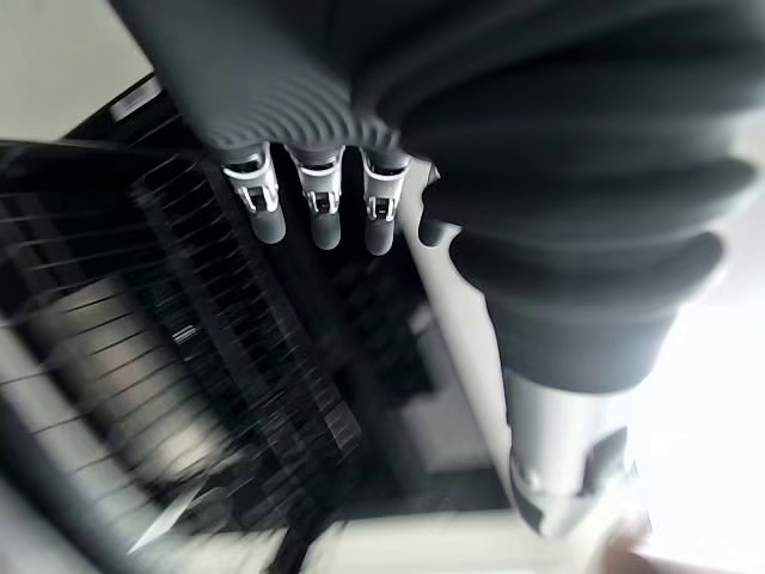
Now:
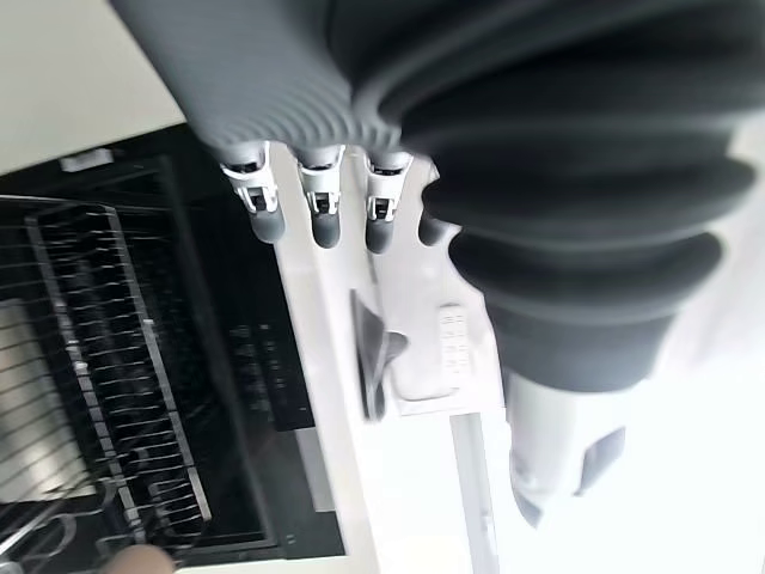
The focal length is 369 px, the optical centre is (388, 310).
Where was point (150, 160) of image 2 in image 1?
hidden
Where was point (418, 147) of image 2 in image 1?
on the gripper
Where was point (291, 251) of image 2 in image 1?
hidden
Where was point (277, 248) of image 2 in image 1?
hidden
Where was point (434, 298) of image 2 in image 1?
hidden
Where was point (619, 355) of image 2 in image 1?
on the gripper
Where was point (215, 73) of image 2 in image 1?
on the gripper
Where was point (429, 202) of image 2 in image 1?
on the gripper
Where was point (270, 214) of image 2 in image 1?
on the gripper
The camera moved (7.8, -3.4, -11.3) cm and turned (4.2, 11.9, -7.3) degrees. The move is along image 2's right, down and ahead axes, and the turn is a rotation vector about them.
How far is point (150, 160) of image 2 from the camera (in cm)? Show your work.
Same point in image 1: hidden, so can't triangulate
Depth ~ 42.1 cm
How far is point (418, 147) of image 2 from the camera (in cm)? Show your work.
Same point in image 1: it moves with the camera, so can't triangulate
Depth ~ 6.6 cm
